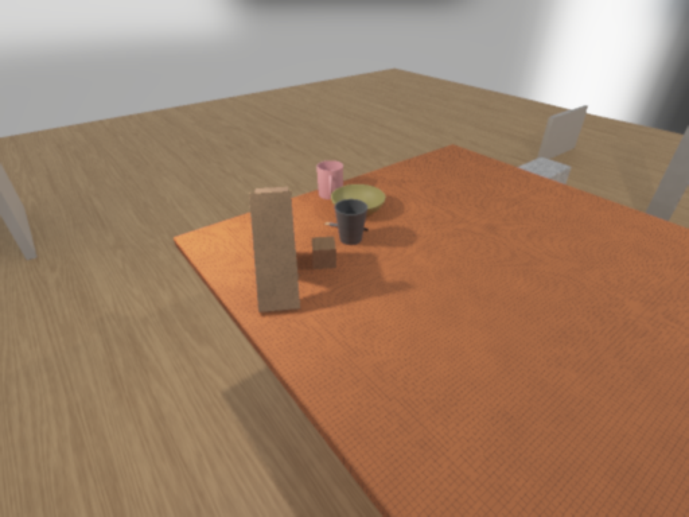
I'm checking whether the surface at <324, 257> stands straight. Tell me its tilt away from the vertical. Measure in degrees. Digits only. 0
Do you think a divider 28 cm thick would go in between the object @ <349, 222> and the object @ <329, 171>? No.
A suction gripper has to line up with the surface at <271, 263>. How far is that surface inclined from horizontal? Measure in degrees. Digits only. 54
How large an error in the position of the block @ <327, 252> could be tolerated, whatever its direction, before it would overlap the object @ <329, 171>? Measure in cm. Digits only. 25
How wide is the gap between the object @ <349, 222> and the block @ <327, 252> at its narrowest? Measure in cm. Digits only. 4
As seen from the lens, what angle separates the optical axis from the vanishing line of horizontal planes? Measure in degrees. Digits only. 36
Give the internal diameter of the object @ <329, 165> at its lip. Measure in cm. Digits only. 7
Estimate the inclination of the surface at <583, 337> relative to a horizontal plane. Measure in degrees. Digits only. 0
